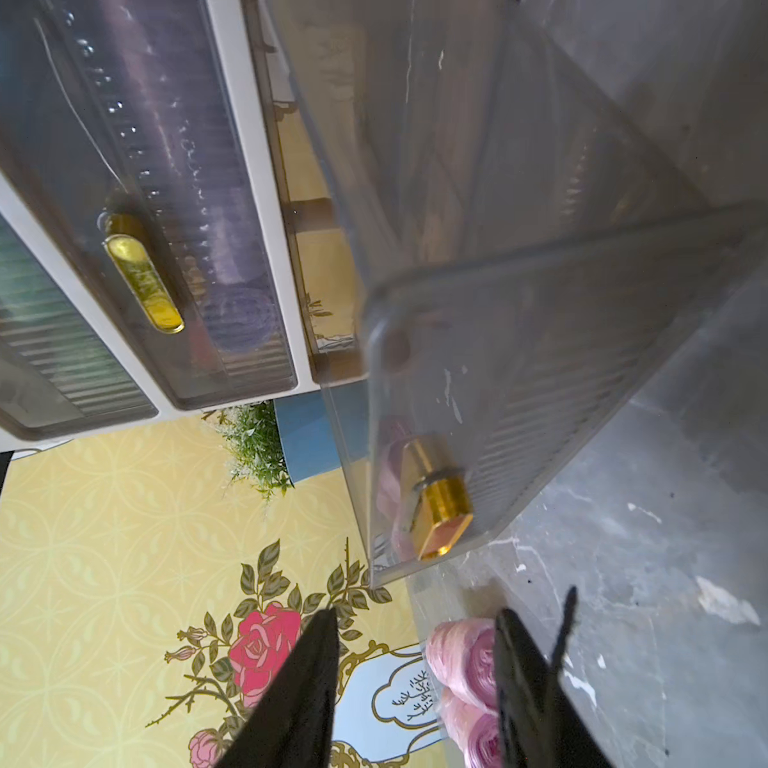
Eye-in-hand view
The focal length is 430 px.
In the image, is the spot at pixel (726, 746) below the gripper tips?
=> yes
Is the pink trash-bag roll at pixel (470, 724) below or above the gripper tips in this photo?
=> below
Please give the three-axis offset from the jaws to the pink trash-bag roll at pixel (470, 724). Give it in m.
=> right 0.037m, then down 0.183m, then forward 0.077m
